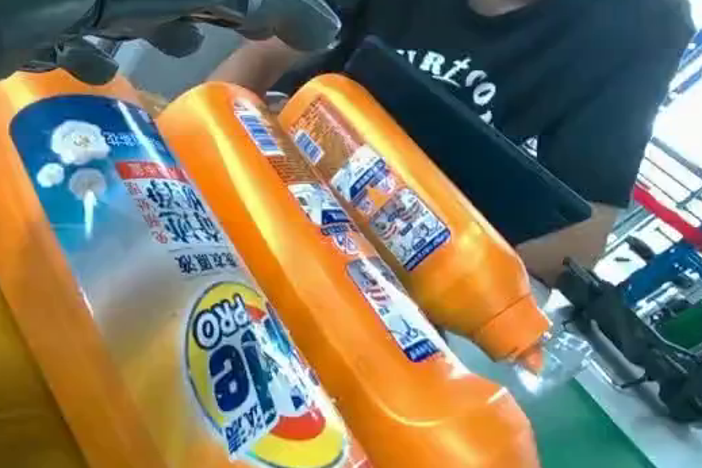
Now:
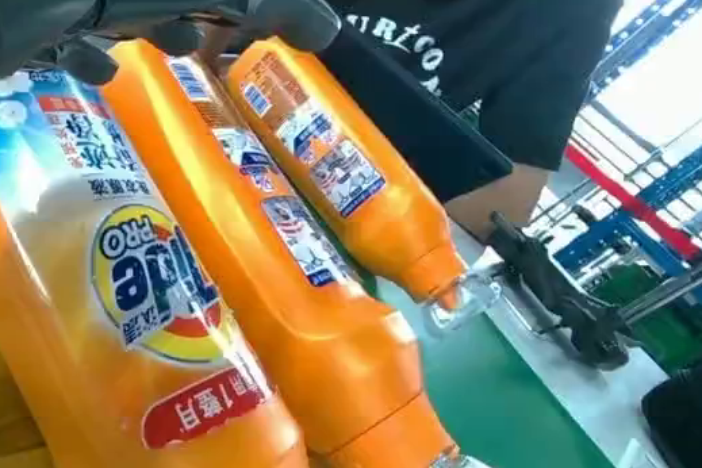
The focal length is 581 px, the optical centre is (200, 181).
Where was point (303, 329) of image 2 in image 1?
[405, 414]
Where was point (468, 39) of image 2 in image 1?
[523, 73]
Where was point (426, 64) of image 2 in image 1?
[478, 98]
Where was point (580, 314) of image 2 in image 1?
[670, 368]
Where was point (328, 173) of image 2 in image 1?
[388, 224]
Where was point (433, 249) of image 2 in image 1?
[513, 304]
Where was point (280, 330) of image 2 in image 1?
[380, 416]
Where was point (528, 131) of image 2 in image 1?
[594, 168]
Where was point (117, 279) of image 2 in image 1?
[214, 373]
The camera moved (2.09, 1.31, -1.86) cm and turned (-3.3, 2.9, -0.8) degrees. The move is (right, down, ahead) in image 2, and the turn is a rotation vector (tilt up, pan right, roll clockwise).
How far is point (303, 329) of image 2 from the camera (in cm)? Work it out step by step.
In image 1: (405, 414)
Lens distortion: small
Without the rotation = (405, 414) rotated by (3.3, -2.9, 0.8) degrees = (366, 375)
Shift in x = 366 - 303 = 63 px
Pixels from centre = 366 - 200 = 166 px
Depth = (focal length * move right - pixels from centre * move ahead) / shift = (581 * 2.09 - 166 * (-1.86)) / 63 = (1214.29 - (-308.76)) / 63 = 1523.05 / 63 = 24.2 cm
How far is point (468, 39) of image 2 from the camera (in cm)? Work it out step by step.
In image 1: (523, 73)
Lens distortion: small
Without the rotation = (523, 73) rotated by (3.3, -2.9, 0.8) degrees = (491, 46)
Shift in x = 491 - 468 = 23 px
Pixels from centre = 491 - 200 = 291 px
Depth = (focal length * move right - pixels from centre * move ahead) / shift = (581 * 2.09 - 291 * (-1.86)) / 23 = (1214.29 - (-541.26)) / 23 = 1755.55 / 23 = 76.3 cm
